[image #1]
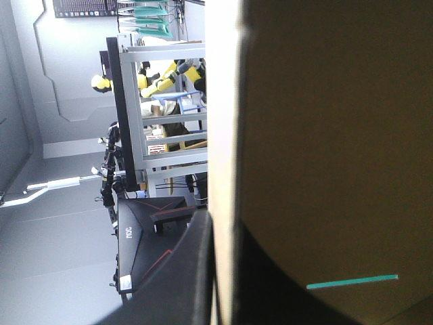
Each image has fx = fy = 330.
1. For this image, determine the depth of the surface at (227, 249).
~9 centimetres
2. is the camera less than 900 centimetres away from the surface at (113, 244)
yes
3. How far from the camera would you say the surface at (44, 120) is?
~524 centimetres
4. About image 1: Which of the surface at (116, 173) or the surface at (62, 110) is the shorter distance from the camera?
the surface at (116, 173)
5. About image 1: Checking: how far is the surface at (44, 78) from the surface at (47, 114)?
~58 centimetres
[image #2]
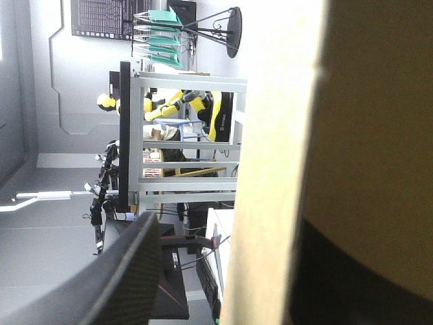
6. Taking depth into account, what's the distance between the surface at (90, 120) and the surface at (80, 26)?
~137 centimetres
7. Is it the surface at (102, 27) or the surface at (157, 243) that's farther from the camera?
the surface at (102, 27)
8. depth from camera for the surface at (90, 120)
~524 centimetres
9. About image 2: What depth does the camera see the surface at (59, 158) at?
~542 centimetres
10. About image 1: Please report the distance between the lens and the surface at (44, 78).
~495 centimetres
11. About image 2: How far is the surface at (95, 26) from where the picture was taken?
~487 centimetres
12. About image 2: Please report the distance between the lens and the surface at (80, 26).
~485 centimetres
